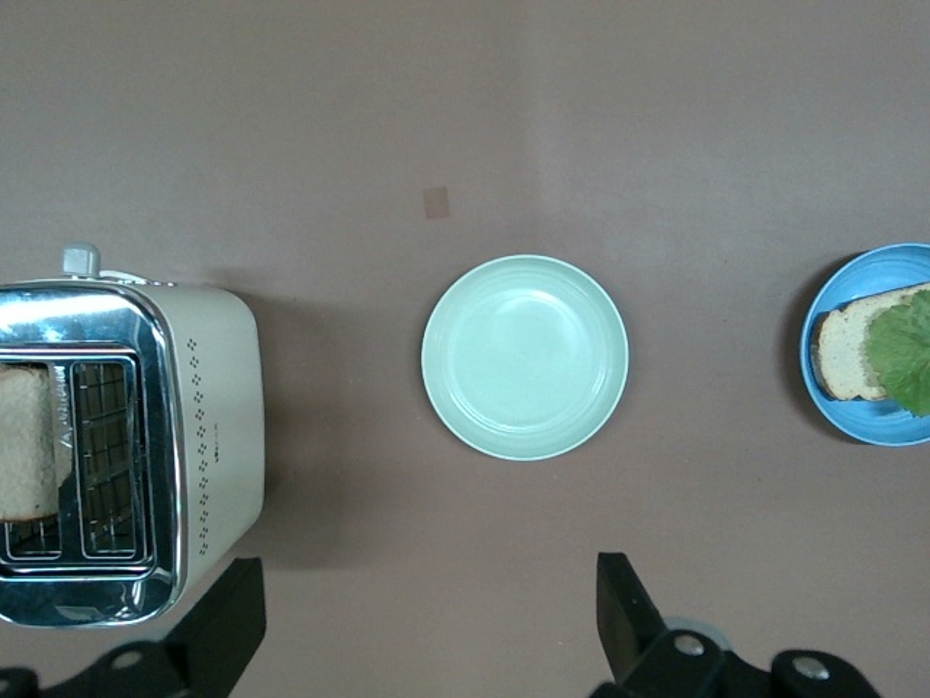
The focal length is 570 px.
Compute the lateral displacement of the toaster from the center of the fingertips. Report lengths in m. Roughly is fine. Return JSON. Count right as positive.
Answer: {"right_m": -0.22}
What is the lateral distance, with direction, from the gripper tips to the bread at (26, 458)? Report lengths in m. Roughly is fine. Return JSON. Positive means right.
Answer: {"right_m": -0.29}
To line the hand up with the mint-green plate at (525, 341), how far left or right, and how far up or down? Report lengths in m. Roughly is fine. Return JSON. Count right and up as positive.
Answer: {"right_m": 0.06, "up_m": 0.04}
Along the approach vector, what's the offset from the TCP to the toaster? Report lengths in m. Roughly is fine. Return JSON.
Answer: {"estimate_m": 0.22}
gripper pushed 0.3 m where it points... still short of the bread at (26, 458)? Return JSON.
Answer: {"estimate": false}
